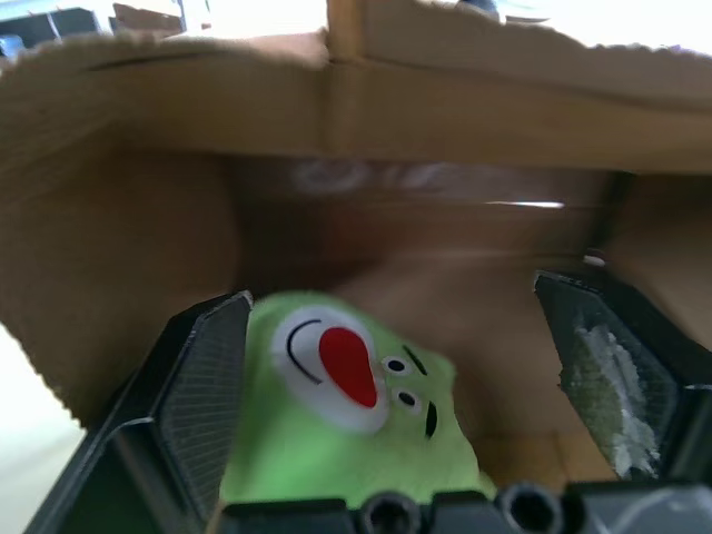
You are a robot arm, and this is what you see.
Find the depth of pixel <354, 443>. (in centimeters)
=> 10.7 centimetres
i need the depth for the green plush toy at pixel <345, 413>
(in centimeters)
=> 11.1 centimetres
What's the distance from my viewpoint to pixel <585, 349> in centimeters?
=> 8.1 centimetres
